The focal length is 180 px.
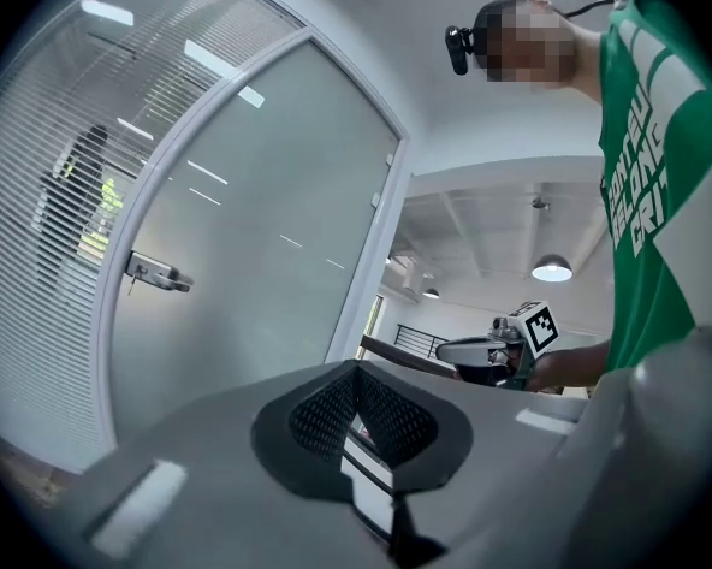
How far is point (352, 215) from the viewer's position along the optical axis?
835 mm

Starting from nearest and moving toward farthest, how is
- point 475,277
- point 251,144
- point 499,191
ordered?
point 251,144, point 499,191, point 475,277

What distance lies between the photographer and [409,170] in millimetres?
1006

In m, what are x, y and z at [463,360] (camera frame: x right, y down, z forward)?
(0.158, 0.113, 0.235)

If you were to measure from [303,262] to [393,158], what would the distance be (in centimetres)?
85.6

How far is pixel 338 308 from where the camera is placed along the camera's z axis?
852 mm

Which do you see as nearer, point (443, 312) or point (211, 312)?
point (211, 312)

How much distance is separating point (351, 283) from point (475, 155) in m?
1.074

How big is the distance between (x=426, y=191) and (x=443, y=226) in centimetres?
247.0

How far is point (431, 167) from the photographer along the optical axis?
101.8 cm

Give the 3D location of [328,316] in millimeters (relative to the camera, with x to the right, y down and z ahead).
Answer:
(-124, 150, 825)

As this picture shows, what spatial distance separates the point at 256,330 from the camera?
2.043 ft

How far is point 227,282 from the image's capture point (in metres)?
0.536

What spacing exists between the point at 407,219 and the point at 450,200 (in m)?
1.026

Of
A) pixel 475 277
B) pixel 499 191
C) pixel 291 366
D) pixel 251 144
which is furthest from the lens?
pixel 475 277

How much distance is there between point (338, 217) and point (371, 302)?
1.457 ft

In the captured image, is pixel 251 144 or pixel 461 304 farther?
pixel 461 304

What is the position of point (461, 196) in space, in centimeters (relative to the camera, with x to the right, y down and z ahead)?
(166.7, -137.5, 244.1)

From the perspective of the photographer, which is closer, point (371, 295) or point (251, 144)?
point (251, 144)

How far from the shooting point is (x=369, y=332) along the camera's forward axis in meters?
5.423

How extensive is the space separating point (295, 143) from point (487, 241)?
3.984m

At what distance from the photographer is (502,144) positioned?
72.2 cm

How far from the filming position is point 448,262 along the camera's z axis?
460.4 centimetres
